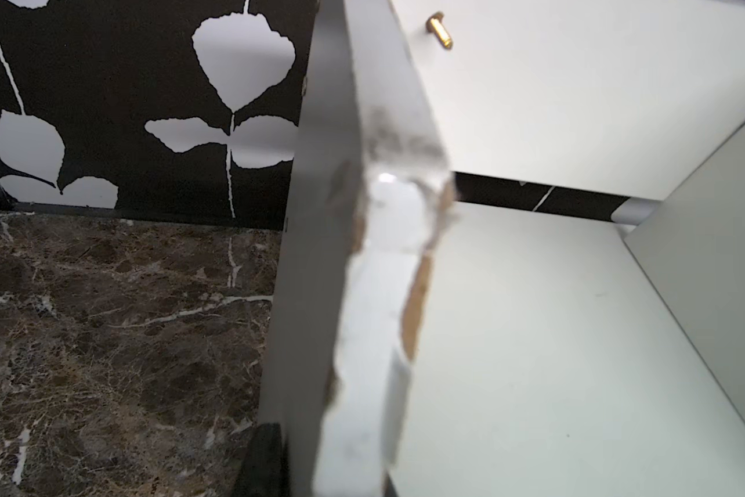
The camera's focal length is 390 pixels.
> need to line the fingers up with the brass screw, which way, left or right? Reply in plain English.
Right, no doubt.
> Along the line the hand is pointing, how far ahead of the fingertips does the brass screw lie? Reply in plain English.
I'd say 0.09 meters.
